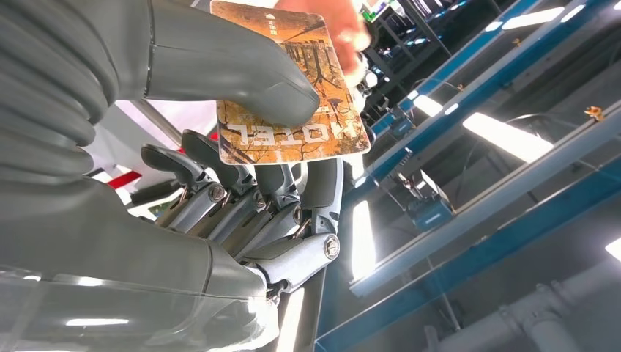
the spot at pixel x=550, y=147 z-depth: 1.98 m
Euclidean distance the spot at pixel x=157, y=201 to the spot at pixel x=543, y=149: 2.29 m
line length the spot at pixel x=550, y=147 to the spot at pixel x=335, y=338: 2.09 m
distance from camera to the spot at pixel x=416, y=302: 2.31 m
